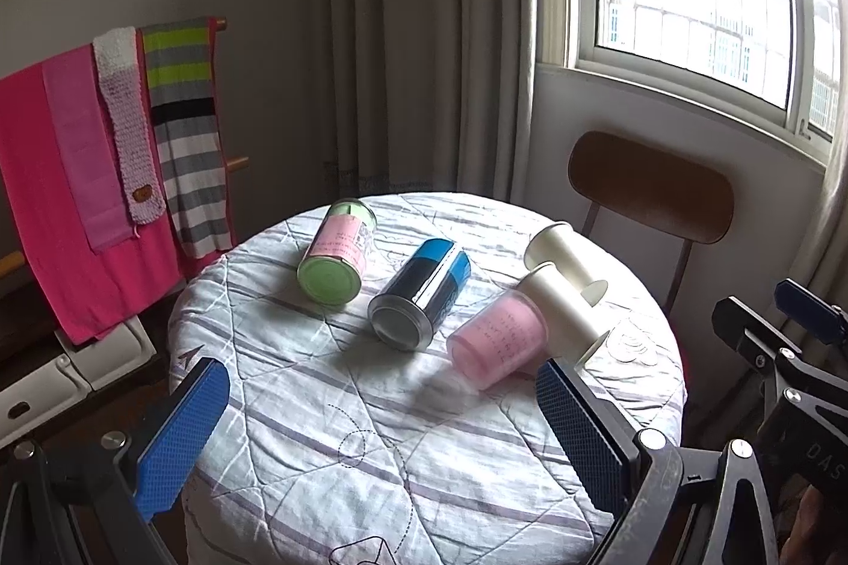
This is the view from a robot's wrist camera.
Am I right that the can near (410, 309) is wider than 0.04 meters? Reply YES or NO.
YES
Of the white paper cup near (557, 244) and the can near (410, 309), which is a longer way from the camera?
the white paper cup
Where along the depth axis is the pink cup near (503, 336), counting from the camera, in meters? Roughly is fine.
~0.27 meters
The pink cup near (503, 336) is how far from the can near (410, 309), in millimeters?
~79 millimeters
